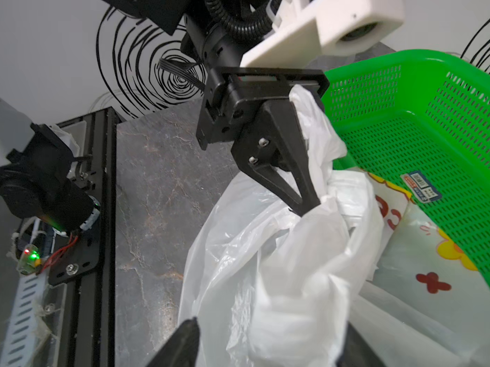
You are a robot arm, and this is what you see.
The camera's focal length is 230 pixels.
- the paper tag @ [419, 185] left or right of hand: right
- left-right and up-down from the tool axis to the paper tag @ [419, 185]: right 23.2 cm / down 5.8 cm
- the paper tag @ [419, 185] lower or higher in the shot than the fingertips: higher
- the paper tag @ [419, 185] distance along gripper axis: 26.4 cm
